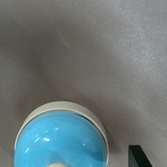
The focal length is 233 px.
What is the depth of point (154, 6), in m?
0.148
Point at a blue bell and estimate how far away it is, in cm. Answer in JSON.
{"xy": [60, 160], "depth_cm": 12.7}
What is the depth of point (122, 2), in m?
0.148
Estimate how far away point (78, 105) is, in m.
0.159
